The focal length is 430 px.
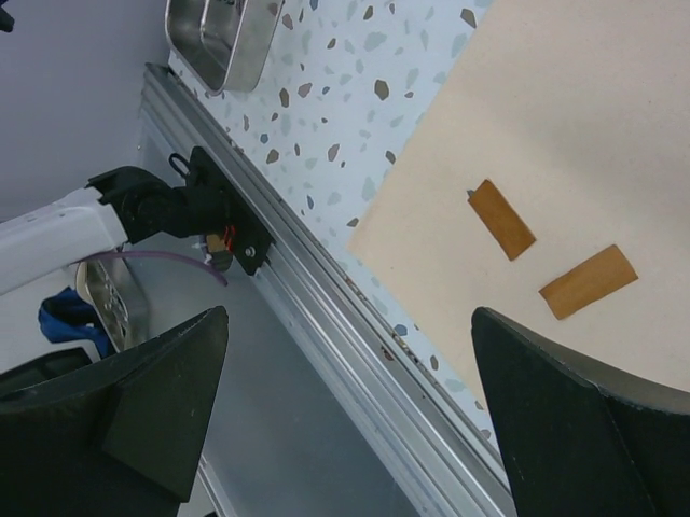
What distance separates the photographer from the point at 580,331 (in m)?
0.28

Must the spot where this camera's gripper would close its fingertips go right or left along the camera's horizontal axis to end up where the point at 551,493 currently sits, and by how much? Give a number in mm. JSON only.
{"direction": "right", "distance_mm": 45}

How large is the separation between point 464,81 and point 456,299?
6.53 inches

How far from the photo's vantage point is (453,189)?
12.87 inches

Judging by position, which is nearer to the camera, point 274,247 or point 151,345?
point 151,345

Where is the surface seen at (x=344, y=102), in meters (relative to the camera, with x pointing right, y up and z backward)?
(-0.009, 0.151, -0.394)

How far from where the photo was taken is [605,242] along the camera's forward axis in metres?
0.26

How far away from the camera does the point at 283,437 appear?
1.861 feet

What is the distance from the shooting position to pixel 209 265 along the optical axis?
2.028 ft

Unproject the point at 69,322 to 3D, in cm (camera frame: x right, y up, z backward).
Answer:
(-133.9, -27.0, -197.6)

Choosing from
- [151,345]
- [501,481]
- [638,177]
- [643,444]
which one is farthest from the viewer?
[501,481]

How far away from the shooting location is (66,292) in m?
1.95

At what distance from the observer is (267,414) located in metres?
0.58

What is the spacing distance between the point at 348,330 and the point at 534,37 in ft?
0.99

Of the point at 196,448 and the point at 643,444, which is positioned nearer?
the point at 643,444

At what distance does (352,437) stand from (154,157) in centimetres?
54.7

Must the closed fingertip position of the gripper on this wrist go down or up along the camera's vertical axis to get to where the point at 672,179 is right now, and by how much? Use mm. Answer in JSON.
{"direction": "up", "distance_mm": 65}

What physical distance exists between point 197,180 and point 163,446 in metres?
0.53

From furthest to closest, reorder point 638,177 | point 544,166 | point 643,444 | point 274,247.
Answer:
point 274,247 > point 544,166 > point 638,177 > point 643,444

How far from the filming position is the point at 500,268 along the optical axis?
0.31 meters

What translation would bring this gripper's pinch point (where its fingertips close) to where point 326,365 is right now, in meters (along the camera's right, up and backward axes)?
(-0.029, -0.094, -0.326)

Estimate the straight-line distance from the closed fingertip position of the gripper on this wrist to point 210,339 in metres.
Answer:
0.05

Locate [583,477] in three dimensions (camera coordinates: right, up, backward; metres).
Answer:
(0.043, -0.040, -0.078)

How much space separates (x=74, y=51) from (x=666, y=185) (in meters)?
0.71

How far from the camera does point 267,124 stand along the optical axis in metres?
0.48

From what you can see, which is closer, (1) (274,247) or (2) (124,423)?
(2) (124,423)

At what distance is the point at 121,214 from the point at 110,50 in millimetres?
332
